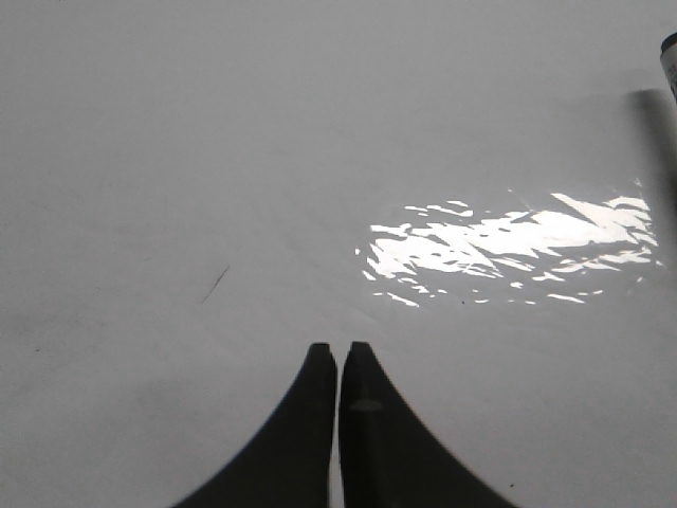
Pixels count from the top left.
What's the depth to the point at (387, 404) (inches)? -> About 3.4 inches from the camera.
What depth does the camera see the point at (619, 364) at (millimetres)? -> It's 183 millimetres away.
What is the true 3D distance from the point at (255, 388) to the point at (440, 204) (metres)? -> About 0.103 metres.
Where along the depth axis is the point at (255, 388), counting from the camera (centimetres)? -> It's about 18.4 centimetres away.
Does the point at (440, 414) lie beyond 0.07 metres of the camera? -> Yes.
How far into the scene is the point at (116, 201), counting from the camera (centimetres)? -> Close to 22.3 centimetres.
